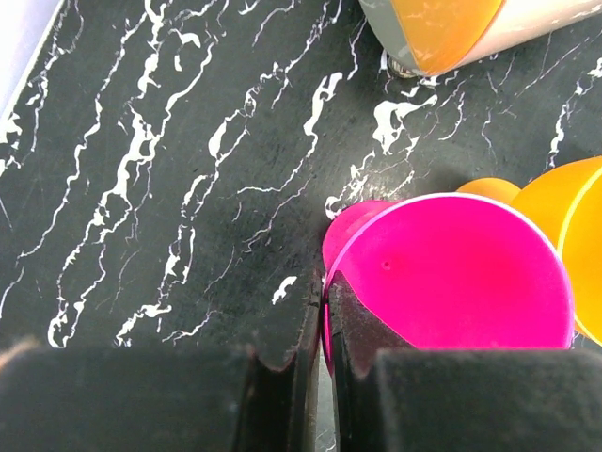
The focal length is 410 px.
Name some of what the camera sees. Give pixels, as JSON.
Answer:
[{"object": "pink glass", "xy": [451, 273]}]

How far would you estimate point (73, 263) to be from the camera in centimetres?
32.4

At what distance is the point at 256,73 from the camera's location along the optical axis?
1.015ft

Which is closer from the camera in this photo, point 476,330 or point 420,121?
point 476,330

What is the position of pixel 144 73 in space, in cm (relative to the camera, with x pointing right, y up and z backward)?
(-11.7, 11.4, -31.5)

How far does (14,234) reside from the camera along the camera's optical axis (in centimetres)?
32.6

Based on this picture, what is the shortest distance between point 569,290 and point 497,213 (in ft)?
0.110

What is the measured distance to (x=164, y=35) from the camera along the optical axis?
1.026ft

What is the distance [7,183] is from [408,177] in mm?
306

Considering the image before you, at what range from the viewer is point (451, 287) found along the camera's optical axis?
0.625 feet

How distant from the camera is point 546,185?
16.9cm

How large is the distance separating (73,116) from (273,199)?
0.164m

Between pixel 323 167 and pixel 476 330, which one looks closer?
pixel 476 330

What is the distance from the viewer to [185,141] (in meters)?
0.315

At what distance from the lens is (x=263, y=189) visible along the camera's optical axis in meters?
0.312

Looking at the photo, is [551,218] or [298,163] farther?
[298,163]

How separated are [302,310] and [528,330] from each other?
0.093m

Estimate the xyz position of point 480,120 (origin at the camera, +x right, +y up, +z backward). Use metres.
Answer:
(0.137, 0.081, -0.300)
